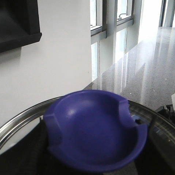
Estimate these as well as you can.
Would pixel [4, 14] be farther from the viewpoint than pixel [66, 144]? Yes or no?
yes
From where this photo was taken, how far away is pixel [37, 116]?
The distance between the camera and pixel [37, 116] comes out to 18.0 cm.
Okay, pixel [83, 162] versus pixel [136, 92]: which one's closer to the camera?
Depth-wise, of pixel [83, 162] and pixel [136, 92], the nearer is pixel [83, 162].
